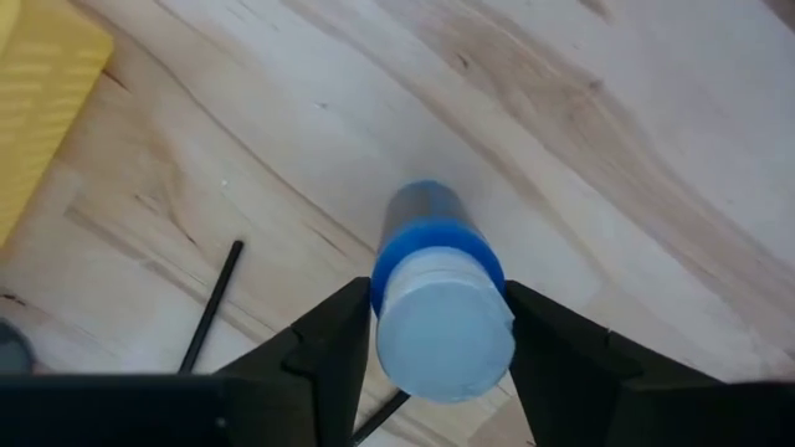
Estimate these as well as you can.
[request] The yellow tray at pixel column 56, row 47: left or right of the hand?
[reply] Going by the photo, left.
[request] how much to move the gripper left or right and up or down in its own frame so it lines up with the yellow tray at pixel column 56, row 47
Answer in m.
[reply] Shift 0.12 m to the left and 0.06 m up.
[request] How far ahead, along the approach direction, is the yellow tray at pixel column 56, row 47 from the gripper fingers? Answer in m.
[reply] The yellow tray at pixel column 56, row 47 is 0.04 m ahead.
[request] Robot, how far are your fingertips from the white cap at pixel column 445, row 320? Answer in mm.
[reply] I'd put it at 31 mm.
